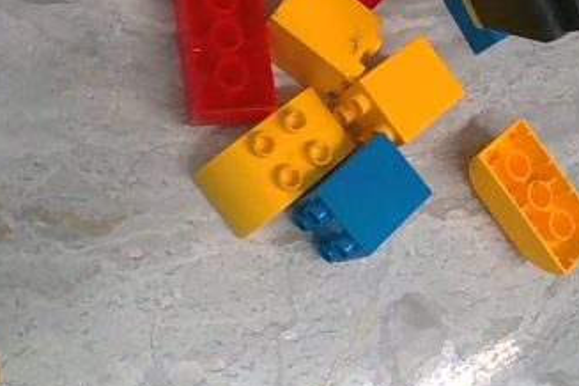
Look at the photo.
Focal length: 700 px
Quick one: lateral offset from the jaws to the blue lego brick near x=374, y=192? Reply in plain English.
It's 14 millimeters right.

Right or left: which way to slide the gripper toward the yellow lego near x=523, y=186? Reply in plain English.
right

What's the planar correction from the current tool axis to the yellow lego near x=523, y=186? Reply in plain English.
The gripper should go 82 millimeters right and 95 millimeters down.

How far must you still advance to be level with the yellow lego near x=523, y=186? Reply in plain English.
Close to 192 millimeters.

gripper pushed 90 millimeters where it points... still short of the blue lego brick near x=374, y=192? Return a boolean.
true

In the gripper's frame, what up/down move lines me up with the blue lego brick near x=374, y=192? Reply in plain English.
The gripper should go 74 millimeters down.

